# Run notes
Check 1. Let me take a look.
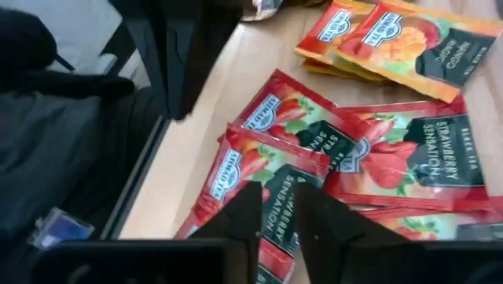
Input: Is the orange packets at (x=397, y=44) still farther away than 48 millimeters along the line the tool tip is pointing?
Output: Yes.
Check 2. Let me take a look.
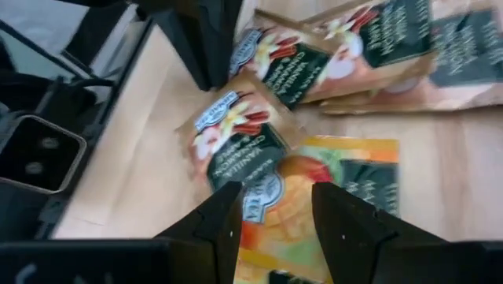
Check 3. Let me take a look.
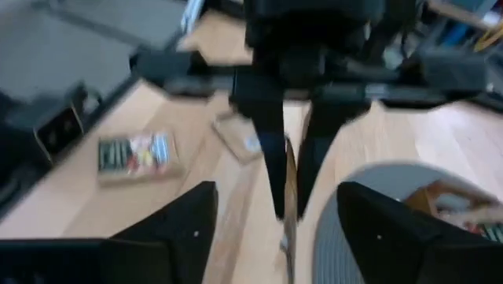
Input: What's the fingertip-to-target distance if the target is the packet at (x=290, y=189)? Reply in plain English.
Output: roughly 38 millimeters
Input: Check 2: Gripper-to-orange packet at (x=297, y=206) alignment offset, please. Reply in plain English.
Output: Move 8 millimeters right and 9 millimeters down.
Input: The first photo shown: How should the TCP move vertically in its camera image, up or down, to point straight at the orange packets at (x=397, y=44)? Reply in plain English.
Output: Shift up.
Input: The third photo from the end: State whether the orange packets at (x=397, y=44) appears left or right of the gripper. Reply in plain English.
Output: From what I can see, right.
